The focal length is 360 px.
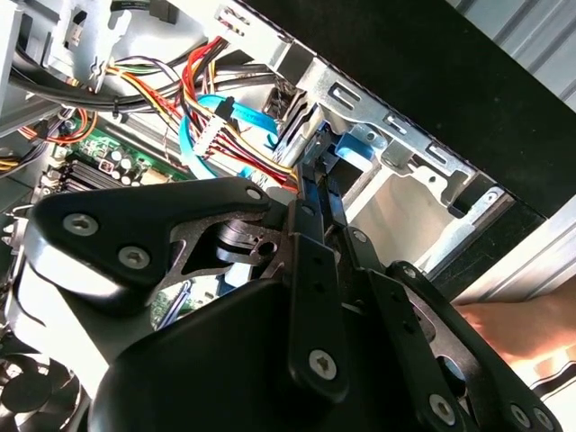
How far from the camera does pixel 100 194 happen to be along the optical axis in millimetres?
81

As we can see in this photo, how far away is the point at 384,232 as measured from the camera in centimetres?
26.3

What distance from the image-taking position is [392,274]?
119mm

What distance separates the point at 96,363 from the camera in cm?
6.5

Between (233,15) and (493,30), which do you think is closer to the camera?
(233,15)

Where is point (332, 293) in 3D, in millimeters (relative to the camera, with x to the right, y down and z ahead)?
(11, 19, 84)

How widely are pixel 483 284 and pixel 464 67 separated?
0.35 m

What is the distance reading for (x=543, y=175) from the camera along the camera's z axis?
143mm

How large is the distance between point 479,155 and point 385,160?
4.0 centimetres

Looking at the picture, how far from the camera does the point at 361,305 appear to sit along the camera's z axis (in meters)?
0.10

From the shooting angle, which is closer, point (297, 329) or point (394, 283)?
point (297, 329)

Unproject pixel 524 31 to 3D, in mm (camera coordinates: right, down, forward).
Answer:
(187, -145, 278)

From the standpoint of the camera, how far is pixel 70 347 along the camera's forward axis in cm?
7.0

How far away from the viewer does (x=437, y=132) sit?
0.14m

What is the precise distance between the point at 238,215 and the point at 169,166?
0.24 meters

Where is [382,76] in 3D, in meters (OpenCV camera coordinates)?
(0.033, -0.048, 0.125)

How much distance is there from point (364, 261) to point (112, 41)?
21.3 cm

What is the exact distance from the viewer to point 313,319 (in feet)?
0.24

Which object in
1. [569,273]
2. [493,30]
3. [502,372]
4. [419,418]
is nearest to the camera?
[419,418]

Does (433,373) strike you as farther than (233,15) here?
No

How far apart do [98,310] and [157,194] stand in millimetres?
32

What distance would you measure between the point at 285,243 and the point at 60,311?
56 millimetres

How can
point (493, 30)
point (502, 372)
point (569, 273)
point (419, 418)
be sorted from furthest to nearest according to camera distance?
point (569, 273) → point (493, 30) → point (502, 372) → point (419, 418)
